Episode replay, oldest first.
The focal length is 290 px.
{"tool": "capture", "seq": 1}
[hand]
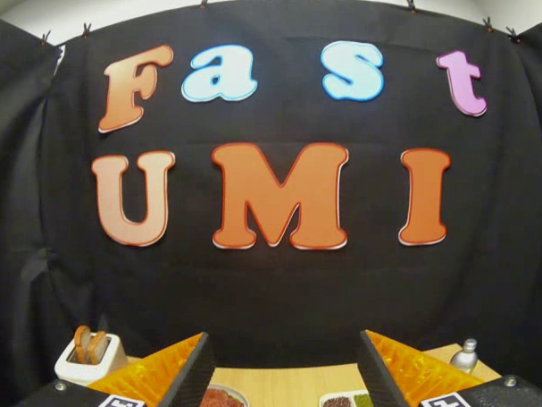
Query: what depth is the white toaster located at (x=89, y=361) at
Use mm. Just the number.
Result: 416
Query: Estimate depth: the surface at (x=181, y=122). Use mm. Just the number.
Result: 775
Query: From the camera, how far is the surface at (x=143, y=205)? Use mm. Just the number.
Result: 790
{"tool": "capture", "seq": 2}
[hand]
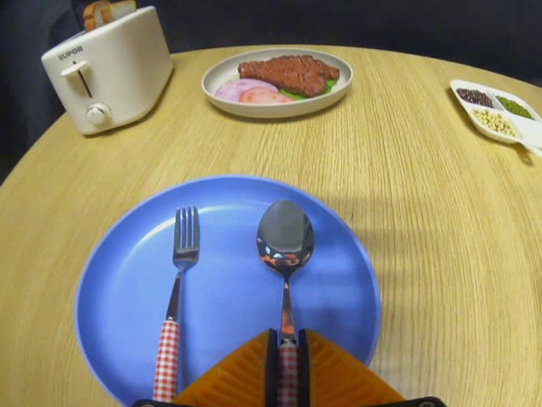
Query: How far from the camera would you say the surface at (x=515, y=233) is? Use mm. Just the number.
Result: 197
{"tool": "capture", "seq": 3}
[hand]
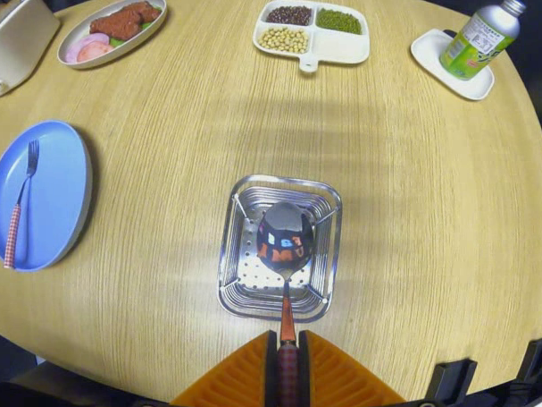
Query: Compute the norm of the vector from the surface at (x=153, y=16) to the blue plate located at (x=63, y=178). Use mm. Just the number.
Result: 319
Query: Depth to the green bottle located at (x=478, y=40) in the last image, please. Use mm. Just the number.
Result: 234
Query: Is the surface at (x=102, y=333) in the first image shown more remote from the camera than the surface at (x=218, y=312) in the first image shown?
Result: nope
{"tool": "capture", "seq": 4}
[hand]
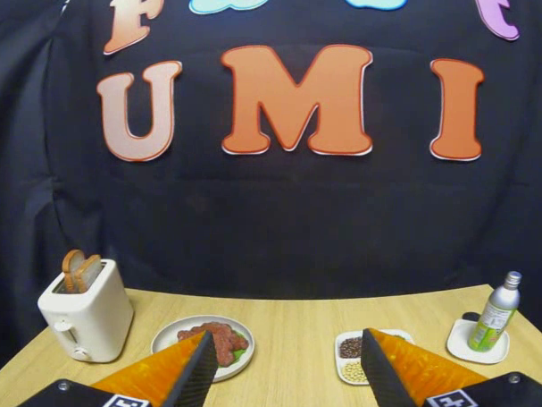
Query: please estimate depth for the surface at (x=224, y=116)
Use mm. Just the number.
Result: 672
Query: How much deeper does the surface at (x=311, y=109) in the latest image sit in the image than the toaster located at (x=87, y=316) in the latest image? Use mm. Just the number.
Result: 246
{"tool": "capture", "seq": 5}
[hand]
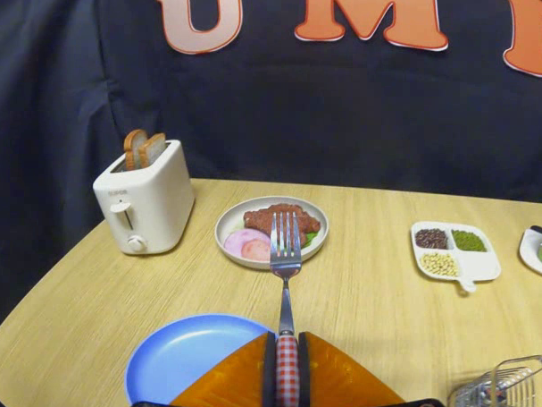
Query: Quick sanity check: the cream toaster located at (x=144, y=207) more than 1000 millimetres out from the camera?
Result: nope
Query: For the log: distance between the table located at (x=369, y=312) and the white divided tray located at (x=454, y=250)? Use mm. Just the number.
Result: 199
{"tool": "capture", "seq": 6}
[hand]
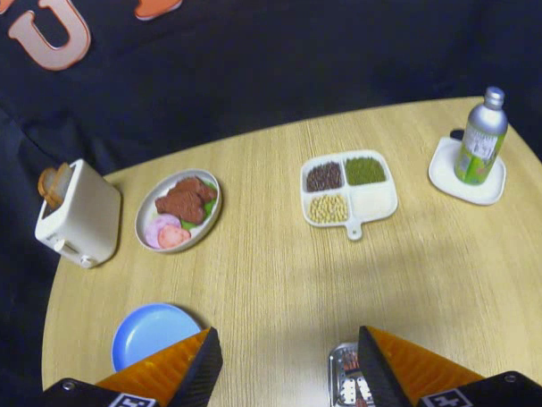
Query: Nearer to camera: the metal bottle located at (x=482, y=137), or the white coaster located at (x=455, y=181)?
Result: metal bottle
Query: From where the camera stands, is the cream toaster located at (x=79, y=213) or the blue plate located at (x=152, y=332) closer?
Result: blue plate
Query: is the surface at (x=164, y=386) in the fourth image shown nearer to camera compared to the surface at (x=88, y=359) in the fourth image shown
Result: yep
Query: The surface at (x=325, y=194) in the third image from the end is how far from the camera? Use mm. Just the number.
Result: 680
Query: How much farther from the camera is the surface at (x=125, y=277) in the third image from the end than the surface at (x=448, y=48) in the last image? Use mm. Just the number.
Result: 426
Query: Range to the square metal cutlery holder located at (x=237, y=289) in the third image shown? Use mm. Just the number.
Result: 268
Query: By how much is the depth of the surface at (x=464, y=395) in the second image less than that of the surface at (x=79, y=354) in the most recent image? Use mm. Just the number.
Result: 302
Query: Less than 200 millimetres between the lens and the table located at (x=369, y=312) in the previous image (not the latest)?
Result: nope
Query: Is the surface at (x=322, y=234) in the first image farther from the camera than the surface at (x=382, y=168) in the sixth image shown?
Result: yep
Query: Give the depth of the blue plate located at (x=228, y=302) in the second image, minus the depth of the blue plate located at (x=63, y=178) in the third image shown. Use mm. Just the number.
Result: -108
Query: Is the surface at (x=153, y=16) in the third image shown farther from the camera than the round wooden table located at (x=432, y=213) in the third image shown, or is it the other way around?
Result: surface at (x=153, y=16) in the third image shown
